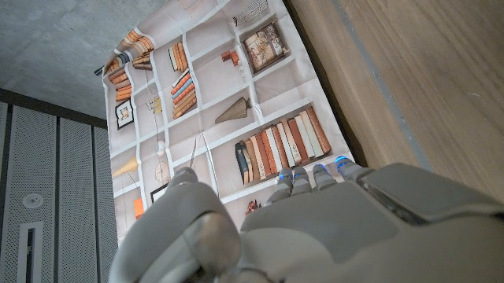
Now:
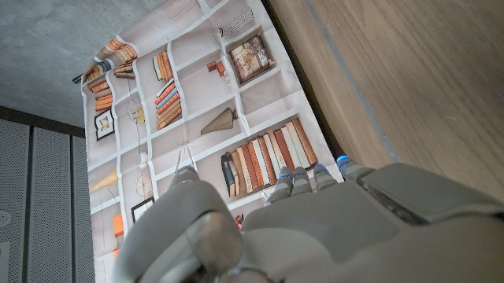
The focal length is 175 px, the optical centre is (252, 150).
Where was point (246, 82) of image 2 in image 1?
[260, 71]
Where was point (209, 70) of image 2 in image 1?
[223, 60]
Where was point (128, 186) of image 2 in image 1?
[147, 172]
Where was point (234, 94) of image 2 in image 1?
[248, 84]
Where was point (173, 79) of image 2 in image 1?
[188, 69]
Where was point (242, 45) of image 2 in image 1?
[256, 34]
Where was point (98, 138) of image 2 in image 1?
[118, 127]
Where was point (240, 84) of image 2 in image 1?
[254, 73]
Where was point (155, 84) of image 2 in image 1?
[171, 75]
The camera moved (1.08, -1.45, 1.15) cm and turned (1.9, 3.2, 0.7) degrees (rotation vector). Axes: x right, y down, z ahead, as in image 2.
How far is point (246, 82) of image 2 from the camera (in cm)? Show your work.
Same point in image 1: (260, 71)
Lens distortion: small, but non-square pixels can throw off triangulation
Depth by eye ≈ 57.7 cm
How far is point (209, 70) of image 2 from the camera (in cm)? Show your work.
Same point in image 1: (223, 60)
Lens distortion: small, but non-square pixels can throw off triangulation
Depth by eye ≈ 62.4 cm
